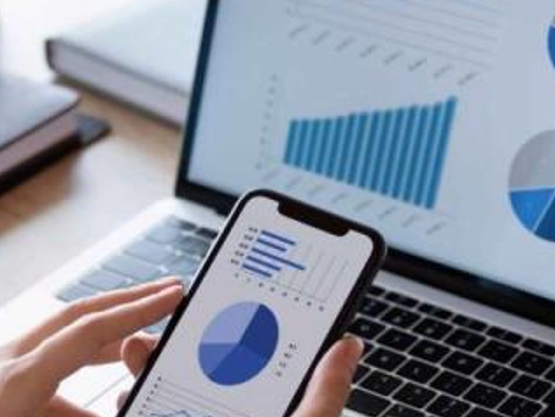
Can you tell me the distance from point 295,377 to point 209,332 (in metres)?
0.06

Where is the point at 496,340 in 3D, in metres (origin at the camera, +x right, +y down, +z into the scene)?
(0.13, 0.08, 1.00)

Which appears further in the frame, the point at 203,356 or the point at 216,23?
the point at 216,23

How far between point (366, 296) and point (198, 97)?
7.1 inches

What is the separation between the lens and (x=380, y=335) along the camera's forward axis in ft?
3.30

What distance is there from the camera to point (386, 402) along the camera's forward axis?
0.95 meters

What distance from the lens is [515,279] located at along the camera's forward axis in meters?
1.02

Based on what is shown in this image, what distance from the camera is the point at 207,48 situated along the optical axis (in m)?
1.10

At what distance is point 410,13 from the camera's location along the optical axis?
3.40ft

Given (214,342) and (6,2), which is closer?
(214,342)

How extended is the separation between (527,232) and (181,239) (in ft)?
0.74

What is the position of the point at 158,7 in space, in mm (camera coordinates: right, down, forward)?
(-94, -158, 1329)

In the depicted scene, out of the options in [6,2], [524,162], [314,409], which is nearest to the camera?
[314,409]

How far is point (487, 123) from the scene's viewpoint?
1020 millimetres

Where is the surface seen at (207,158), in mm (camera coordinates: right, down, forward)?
(-46, -33, 1111)

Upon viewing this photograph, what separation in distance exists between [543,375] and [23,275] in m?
0.33

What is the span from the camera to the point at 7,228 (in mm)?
1117

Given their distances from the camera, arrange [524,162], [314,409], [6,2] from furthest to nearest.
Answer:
[6,2]
[524,162]
[314,409]

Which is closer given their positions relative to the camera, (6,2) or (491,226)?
(491,226)

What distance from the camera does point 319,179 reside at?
1.07 meters

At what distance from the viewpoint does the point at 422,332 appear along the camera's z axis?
101cm

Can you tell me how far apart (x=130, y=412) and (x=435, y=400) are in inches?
7.1

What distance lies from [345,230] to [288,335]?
7 cm
